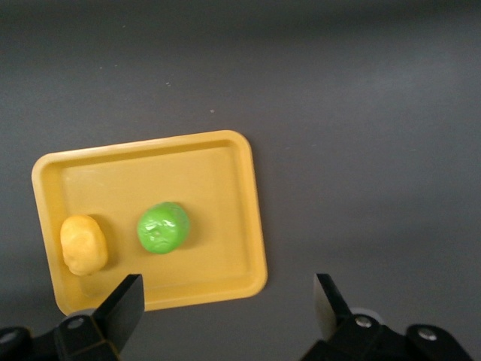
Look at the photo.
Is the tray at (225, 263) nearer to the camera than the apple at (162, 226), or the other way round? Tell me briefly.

The apple, it seems.

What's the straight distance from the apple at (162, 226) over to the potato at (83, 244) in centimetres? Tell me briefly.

About 11.6 cm apart.

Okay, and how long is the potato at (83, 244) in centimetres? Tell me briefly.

About 8.6 cm.

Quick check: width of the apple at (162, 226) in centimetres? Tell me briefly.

Something like 7.8 cm.

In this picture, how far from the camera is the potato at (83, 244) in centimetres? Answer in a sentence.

The potato at (83, 244) sits about 40.7 cm away.

